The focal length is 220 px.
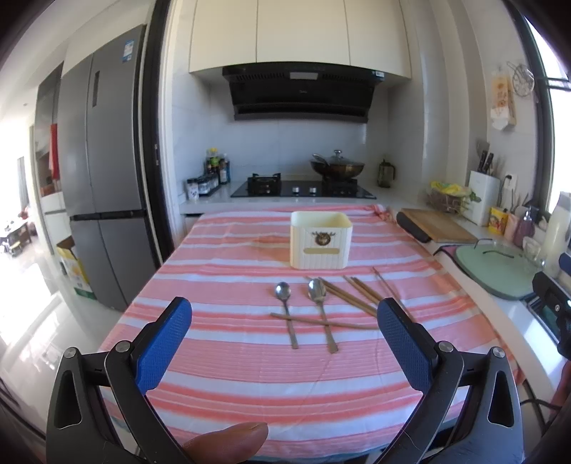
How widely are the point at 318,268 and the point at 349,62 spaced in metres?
1.079

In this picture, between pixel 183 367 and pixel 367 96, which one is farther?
pixel 367 96

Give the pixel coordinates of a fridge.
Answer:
(100, 186)

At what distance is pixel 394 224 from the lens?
880 millimetres

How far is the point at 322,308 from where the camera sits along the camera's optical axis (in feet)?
1.465

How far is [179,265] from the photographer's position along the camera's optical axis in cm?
59.9

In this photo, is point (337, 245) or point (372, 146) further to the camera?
point (372, 146)

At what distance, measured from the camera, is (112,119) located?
75.3 centimetres

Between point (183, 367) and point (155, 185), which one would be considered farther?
point (155, 185)

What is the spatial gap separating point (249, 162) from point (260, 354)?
1.354 meters

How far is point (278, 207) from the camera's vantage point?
3.201 feet

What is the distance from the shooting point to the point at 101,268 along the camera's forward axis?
113.8 cm

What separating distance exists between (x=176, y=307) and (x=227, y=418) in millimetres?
259

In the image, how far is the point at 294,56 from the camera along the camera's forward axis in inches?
33.98

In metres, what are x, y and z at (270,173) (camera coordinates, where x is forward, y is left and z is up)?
(1.499, 0.093, 0.441)

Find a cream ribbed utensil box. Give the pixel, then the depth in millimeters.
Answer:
(320, 239), 551 millimeters

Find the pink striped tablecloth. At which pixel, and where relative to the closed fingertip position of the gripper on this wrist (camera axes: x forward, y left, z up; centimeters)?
[228, 357], offset (20.2, 9.5, -17.4)

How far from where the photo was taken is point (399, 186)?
49.06 inches

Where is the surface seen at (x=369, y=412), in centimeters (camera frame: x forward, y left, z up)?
(22.1, -12.3, -25.2)

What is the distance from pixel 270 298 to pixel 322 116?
1.226 meters
